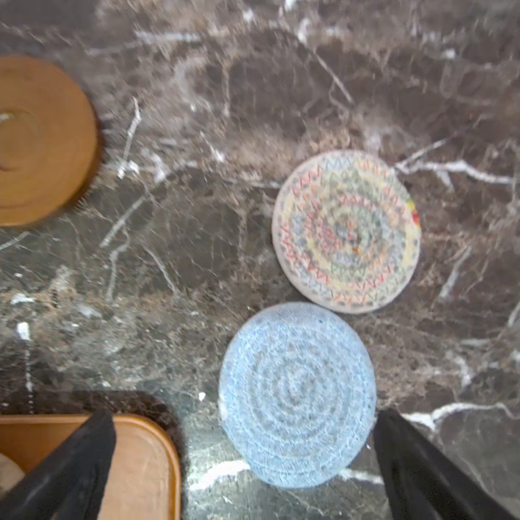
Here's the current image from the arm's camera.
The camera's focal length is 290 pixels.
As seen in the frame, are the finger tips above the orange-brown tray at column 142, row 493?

yes

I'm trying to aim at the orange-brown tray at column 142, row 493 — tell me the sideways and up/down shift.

left 6.0 cm, down 11.4 cm

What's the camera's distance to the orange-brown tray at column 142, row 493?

18.0 cm

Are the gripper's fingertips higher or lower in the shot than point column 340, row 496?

higher

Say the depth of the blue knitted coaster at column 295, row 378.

19.2 cm

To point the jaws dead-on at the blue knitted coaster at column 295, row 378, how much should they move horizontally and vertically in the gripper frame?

right 3.7 cm, down 6.4 cm

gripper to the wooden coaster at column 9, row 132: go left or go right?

left

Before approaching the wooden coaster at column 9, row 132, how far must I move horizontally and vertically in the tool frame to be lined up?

left 15.2 cm, up 7.1 cm

